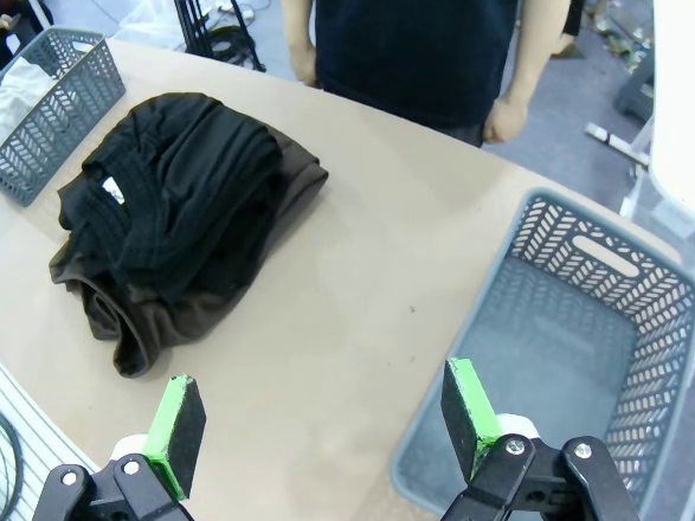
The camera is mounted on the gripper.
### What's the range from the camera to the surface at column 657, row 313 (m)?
approx. 0.398 metres

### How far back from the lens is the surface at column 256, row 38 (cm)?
approx. 205.9 centimetres

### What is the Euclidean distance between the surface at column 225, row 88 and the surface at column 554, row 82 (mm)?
approx. 1856 millimetres

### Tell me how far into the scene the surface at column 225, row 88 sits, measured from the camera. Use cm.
approx. 64.2 centimetres

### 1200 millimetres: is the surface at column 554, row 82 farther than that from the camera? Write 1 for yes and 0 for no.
1

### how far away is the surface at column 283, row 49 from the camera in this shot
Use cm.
approx. 200.2 centimetres

